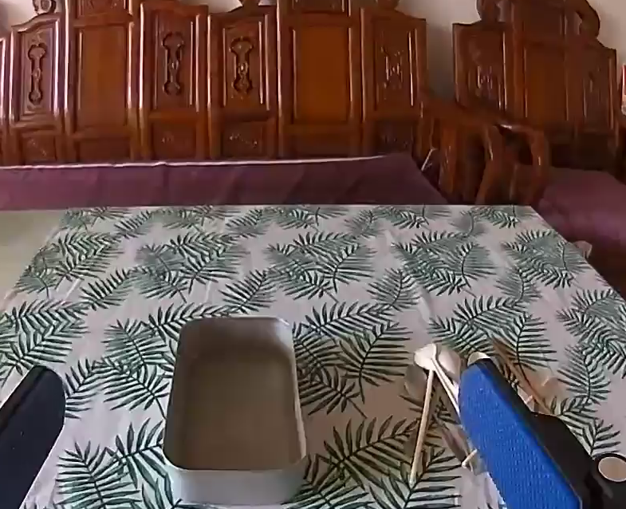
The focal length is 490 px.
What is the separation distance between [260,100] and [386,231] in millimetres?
804

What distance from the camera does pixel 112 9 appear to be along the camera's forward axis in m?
1.33

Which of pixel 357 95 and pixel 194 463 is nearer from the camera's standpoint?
pixel 194 463

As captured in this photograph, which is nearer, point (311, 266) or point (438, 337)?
point (438, 337)

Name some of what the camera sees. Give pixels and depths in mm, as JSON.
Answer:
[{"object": "carved wooden sofa", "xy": [143, 102], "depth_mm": 1429}, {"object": "grey rectangular tray", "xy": [235, 477], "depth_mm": 361}]

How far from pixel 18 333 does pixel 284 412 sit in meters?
0.36

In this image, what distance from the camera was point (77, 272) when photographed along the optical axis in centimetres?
68.9

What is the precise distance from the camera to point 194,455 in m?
0.43

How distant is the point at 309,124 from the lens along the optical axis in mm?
1493

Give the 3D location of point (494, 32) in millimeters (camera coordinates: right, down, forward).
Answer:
(627, -733, 1454)

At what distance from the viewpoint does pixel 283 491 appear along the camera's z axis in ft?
1.25

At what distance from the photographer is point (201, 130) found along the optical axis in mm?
1469

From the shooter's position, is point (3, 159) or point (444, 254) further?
point (3, 159)

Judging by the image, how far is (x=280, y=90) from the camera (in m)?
1.46

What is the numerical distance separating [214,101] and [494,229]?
37.84 inches

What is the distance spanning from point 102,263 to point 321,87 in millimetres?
990

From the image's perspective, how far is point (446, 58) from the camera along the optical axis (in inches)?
59.85

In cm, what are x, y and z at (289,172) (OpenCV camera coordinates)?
(-6.4, -23.2, 138.1)
